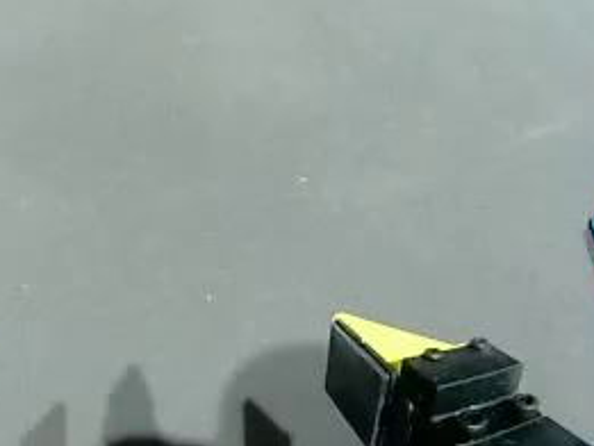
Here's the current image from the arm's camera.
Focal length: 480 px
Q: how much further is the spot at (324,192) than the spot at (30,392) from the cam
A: Roughly 3.0 inches
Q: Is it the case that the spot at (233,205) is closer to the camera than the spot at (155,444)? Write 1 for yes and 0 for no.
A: 0
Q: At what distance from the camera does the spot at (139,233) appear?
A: Roughly 9.9 inches
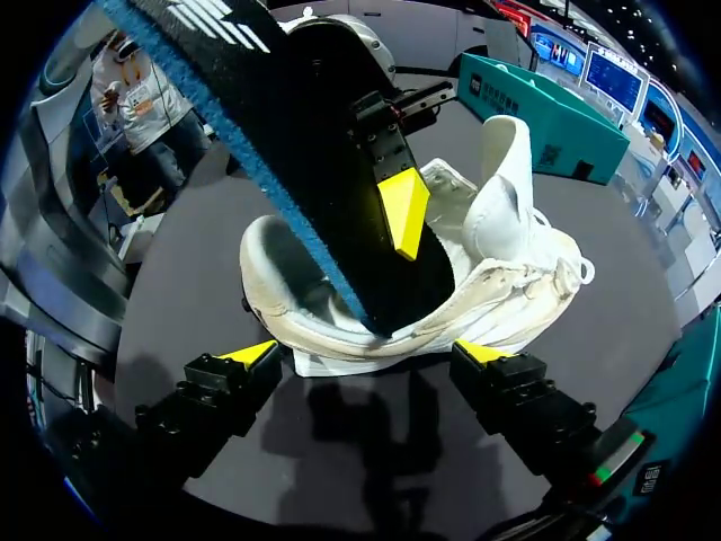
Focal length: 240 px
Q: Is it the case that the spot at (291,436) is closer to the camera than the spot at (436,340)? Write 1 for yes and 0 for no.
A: 0
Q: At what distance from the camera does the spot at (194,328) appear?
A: Roughly 7.6 inches
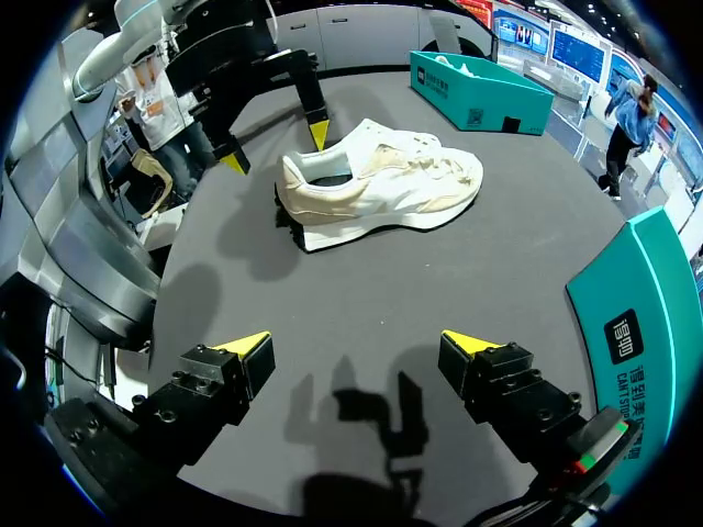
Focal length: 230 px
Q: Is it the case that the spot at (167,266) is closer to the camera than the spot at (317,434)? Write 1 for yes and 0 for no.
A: 0
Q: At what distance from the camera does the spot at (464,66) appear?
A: Roughly 17.1 inches
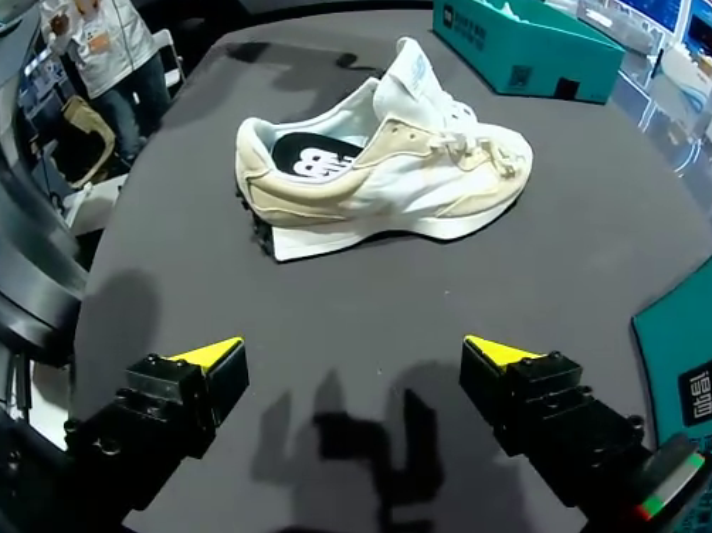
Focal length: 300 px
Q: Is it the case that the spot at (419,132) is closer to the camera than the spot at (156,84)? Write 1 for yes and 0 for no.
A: 1
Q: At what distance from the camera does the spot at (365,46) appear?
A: Roughly 20.4 inches
